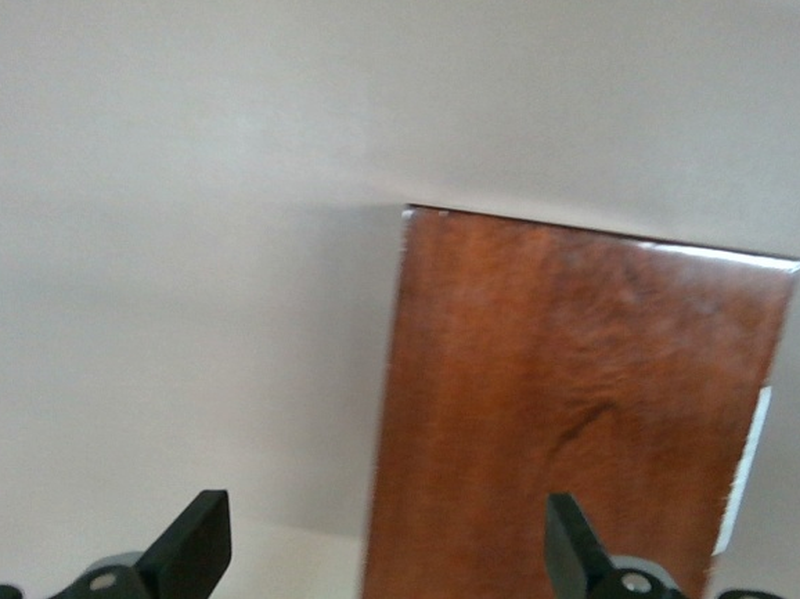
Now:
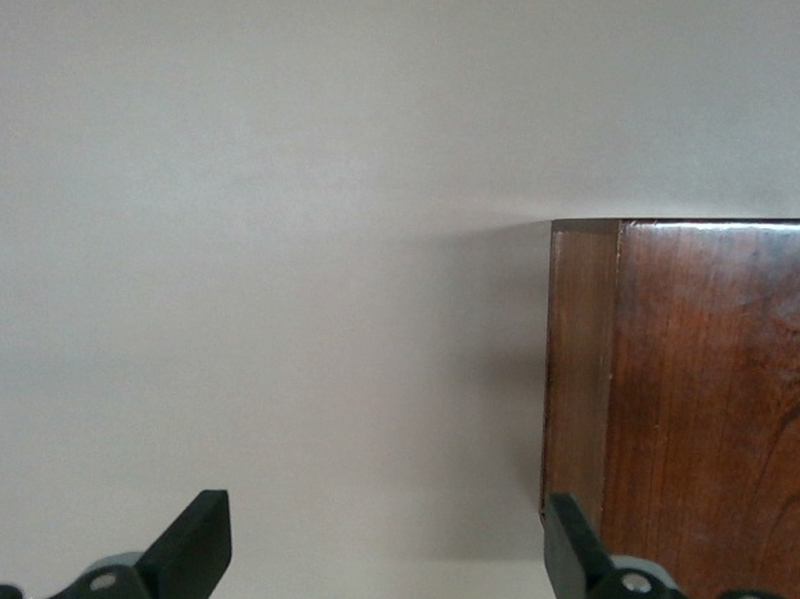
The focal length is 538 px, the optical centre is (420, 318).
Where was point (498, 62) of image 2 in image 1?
[393, 34]
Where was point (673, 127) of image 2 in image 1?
[567, 124]
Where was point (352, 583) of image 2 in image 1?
hidden
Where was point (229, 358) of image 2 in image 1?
[108, 299]
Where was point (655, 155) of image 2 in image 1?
[545, 151]
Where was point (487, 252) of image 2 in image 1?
[364, 229]
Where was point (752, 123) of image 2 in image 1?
[651, 130]
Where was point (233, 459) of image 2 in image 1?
[105, 398]
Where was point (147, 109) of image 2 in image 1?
[46, 42]
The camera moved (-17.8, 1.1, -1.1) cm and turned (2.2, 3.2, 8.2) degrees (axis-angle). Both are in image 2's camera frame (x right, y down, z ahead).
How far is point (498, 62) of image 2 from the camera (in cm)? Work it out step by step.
In image 1: (393, 34)
Lens distortion: small
Corrected for the turn = (393, 34) rotated by (-2.2, -3.2, -8.2) degrees = (325, 67)
Disparity in x = 325 - 498 = -173 px
Pixels from centre = 325 - 420 = -95 px
Depth = (focal length * move right - pixels from centre * move ahead) / disparity = (538 * (-17.8) - (-95) * (-1.1)) / (-173) = (-9576.4 - 104.5) / (-173) = -9680.9 / (-173) = 56.0 cm
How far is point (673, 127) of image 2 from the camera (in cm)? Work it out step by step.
In image 1: (567, 124)
Lens distortion: small
Corrected for the turn = (567, 124) rotated by (-2.2, -3.2, -8.2) degrees = (507, 133)
Disparity in x = 507 - 673 = -166 px
Pixels from centre = 507 - 420 = 87 px
Depth = (focal length * move right - pixels from centre * move ahead) / disparity = (538 * (-17.8) - 87 * (-1.1)) / (-166) = (-9576.4 - (-95.7)) / (-166) = -9480.7 / (-166) = 57.1 cm
